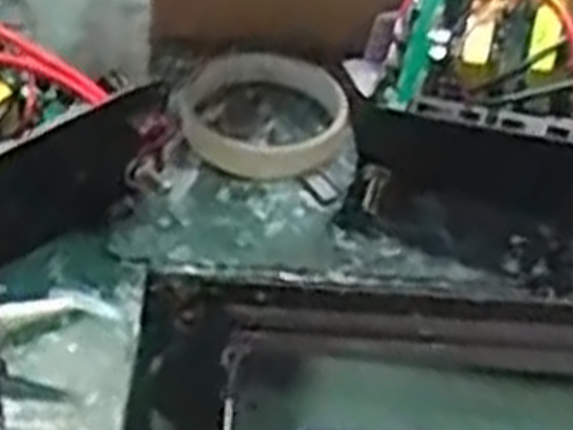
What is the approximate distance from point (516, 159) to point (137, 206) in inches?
7.10

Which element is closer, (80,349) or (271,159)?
(80,349)

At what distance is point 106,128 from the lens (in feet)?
1.91

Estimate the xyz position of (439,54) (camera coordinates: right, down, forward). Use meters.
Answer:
(0.077, -0.080, 0.622)

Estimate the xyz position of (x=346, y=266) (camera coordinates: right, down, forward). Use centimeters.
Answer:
(2.8, 2.4, 58.1)

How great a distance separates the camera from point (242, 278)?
57.9cm

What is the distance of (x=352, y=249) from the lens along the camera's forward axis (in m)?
0.59

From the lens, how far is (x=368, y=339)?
61.2cm

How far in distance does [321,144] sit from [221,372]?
124 millimetres

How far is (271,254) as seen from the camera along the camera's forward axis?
580 mm

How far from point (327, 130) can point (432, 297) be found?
117mm

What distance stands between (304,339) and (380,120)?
0.391 ft

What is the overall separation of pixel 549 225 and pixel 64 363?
23.6cm

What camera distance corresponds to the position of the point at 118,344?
0.54m

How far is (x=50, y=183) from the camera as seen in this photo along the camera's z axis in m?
0.58

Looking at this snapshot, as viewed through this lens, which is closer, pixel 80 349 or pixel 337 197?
pixel 80 349

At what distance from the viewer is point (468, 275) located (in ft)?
1.91

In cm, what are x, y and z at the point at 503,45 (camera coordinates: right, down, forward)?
(10.7, -8.3, 61.0)

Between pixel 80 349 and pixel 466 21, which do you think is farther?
pixel 466 21

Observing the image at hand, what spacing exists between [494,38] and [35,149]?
22.8cm

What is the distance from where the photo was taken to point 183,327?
60.5cm
